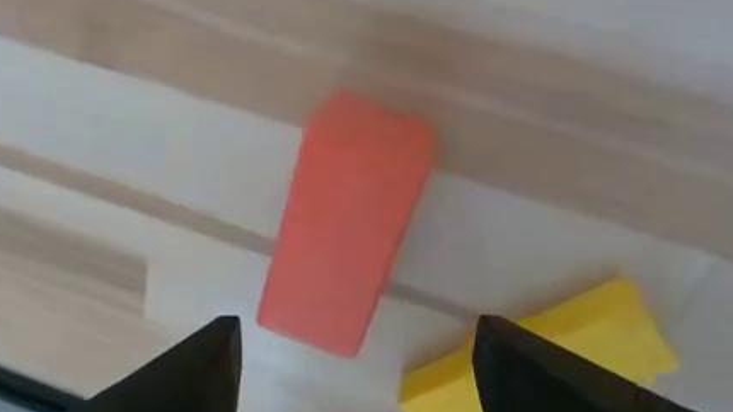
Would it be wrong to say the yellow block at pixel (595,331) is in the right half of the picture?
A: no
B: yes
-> A: no
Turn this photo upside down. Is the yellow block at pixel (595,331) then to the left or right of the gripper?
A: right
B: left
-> B: left
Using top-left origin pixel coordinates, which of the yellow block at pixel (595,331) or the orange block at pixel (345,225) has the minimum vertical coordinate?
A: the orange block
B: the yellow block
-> A: the orange block
